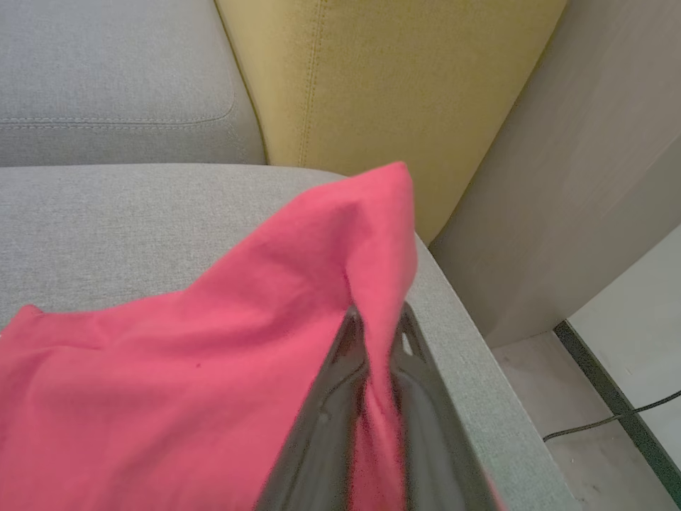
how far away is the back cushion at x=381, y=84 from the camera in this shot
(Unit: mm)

I'd say 375 millimetres.

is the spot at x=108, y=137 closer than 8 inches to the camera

no

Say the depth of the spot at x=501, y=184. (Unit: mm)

Approximately 518 millimetres.

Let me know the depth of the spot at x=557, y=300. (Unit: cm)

The camera is 61.3 centimetres from the spot at x=557, y=300.

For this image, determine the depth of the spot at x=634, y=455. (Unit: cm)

Looks like 60.0 centimetres.

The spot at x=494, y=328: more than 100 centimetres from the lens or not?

no

